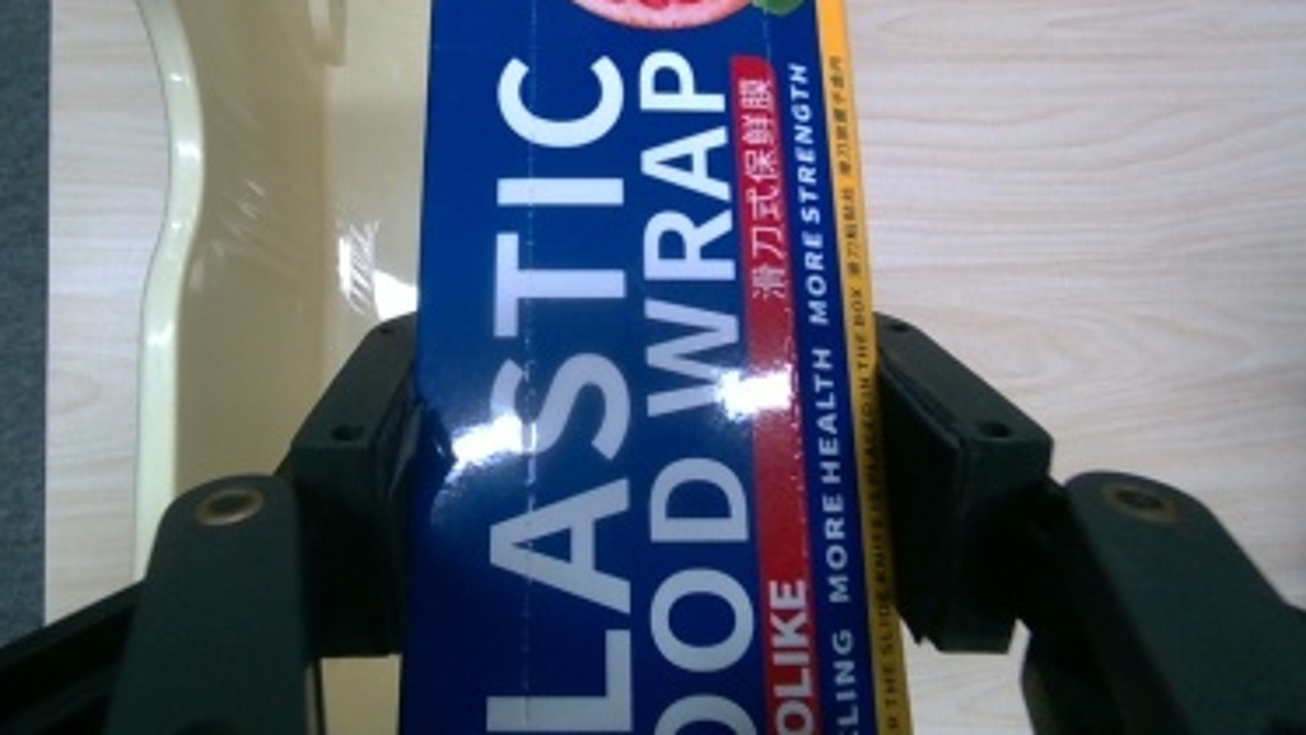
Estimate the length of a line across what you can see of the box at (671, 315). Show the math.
True size ≈ 5.1 cm
Endpoints: (418, 315), (870, 315)
Apparent size = 870 - 418 = 452 px
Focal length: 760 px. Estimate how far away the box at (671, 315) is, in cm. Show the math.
Distance from the camera = focal length · true size / apparent size = 760 · 5.1 / 452 = 8.6 cm
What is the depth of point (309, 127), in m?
0.342
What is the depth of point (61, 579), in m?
0.339
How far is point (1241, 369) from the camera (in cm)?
41.0
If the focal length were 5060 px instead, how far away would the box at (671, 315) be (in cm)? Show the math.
Distance from the camera = focal length · true size / apparent size = 5060 · 5.1 / 452 = 57.1 cm
